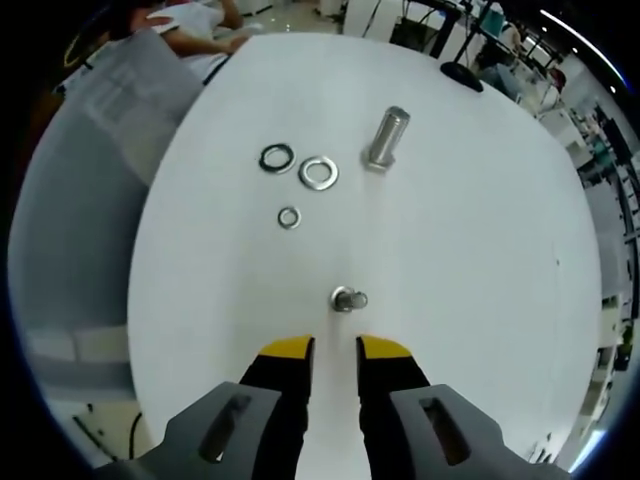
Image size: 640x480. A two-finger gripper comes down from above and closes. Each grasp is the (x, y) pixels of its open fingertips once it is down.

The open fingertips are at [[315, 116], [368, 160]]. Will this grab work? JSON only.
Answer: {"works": false, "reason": "misses"}

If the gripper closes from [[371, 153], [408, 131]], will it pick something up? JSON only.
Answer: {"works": true}

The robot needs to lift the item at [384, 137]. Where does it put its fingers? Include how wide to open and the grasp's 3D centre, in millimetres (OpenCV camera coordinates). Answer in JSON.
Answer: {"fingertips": [[367, 122], [406, 156]], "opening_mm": 45, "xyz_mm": [49, -88, 155]}

